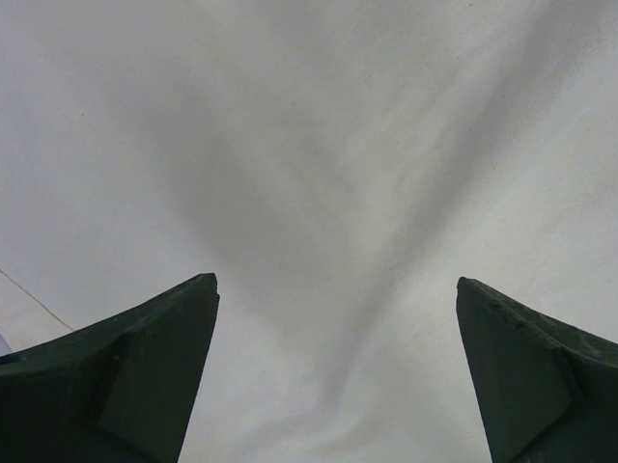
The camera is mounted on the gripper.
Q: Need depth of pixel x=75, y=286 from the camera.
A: 11.9 inches
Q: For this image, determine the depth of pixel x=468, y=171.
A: 8.0 inches
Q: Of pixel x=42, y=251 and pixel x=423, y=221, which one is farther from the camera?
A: pixel x=42, y=251
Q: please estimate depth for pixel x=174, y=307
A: 4.5 inches
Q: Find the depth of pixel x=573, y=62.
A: 6.7 inches
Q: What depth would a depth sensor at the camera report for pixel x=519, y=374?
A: 3.7 inches
